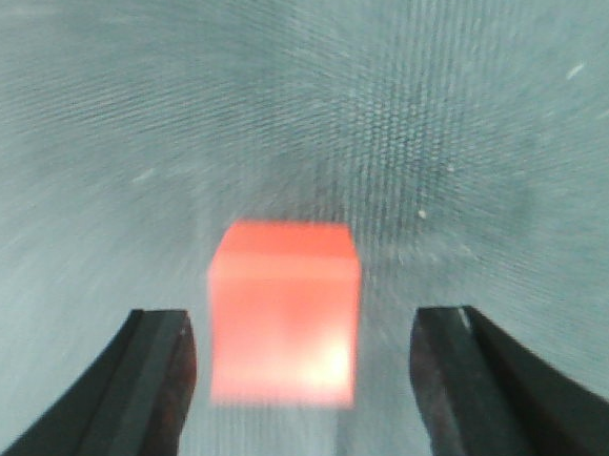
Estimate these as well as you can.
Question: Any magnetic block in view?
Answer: Yes

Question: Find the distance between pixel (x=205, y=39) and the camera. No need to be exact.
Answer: Roughly 14 cm

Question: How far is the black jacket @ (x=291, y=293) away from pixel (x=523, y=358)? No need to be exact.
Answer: Not in view

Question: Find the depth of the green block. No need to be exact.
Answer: Can't see any green block

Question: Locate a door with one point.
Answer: Not in the image

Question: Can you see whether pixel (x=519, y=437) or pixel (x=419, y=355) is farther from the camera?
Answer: Pixel (x=419, y=355)

